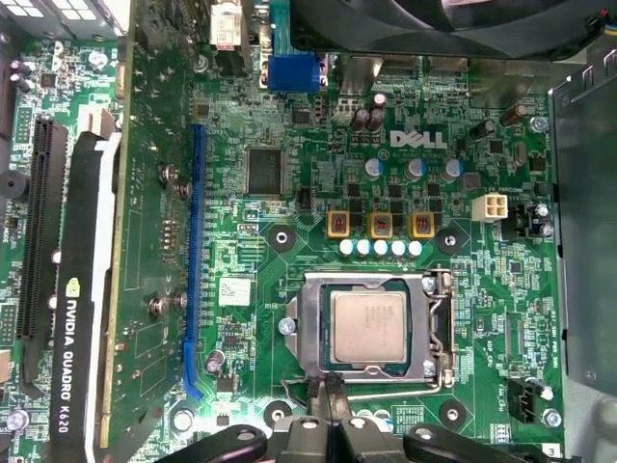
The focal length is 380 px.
What's the camera depth reading for the spot at pixel (x=532, y=63), in cm?
14.8cm.

Seen from the camera, which is farther off, the cpu at pixel (x=366, y=327) or the spot at pixel (x=57, y=433)?
The cpu at pixel (x=366, y=327).

the depth at the motherboard at pixel (x=318, y=206), in cm?
17.1cm.

Pick the farther one: the spot at pixel (x=593, y=163) or the spot at pixel (x=399, y=449).
The spot at pixel (x=593, y=163).

